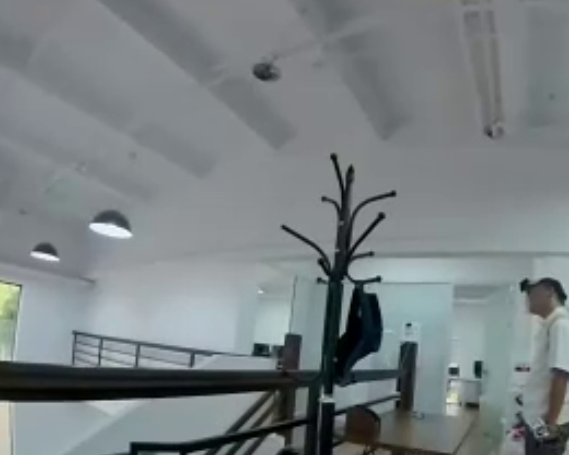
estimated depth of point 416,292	418.1 cm
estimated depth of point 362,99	310.6 cm
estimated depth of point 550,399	108.5 cm
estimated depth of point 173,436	223.6 cm
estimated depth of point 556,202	229.0 cm
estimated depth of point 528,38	195.5 cm
